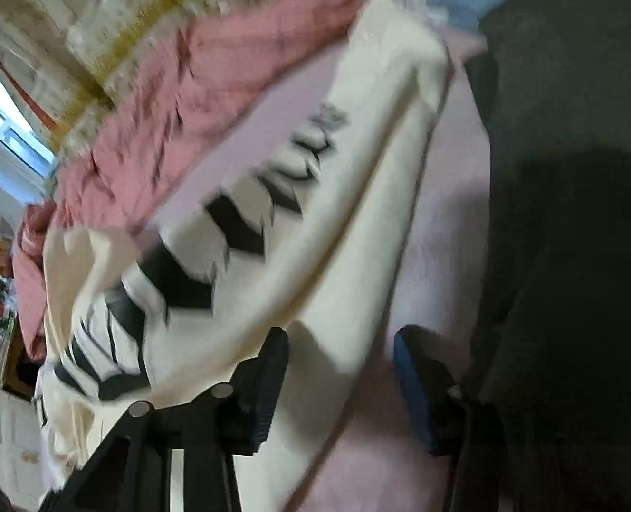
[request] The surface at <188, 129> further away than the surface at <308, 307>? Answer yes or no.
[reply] yes
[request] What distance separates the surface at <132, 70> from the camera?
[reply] about 74.9 centimetres
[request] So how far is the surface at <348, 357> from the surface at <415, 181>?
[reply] about 9.9 centimetres
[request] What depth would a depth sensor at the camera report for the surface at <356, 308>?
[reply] about 12.5 centimetres
